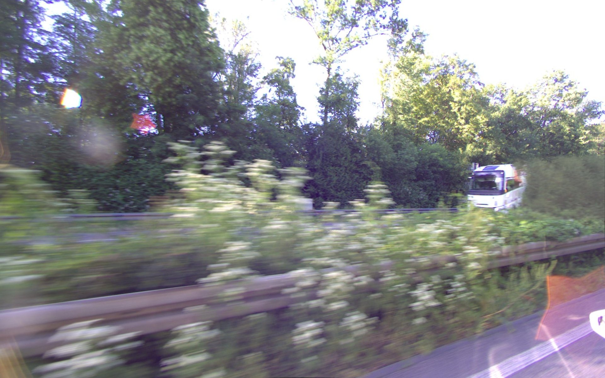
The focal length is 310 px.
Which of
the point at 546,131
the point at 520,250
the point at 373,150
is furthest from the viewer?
the point at 546,131

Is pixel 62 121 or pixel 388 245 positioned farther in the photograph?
pixel 62 121

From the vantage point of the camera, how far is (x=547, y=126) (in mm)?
43985

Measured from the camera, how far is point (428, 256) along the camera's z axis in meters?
3.36

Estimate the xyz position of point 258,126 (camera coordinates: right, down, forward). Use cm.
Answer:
(-346, -469, 2329)

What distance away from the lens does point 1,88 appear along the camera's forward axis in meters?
18.4

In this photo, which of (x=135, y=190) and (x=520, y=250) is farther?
(x=135, y=190)

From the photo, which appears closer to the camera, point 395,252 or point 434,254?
point 395,252

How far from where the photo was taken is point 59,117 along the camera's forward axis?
15.1 metres

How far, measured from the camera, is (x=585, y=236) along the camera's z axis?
619 centimetres

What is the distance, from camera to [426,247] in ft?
11.5

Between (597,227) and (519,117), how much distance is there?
5061cm

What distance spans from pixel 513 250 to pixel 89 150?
60.7 feet

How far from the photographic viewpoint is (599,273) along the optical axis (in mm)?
5729

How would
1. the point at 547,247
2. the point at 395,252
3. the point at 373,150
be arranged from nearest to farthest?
the point at 395,252 → the point at 547,247 → the point at 373,150

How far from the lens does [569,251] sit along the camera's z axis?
6.36 metres

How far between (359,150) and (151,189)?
1724 cm

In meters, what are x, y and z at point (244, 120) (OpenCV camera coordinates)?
(-3.53, -4.03, 18.30)

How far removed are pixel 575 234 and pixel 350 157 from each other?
63.6ft

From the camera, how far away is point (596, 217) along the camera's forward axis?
703cm

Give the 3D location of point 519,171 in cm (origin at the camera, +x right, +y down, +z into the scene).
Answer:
(1449, -131, 2094)

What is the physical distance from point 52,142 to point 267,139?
12.2 metres

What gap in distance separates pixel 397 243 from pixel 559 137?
5291 centimetres
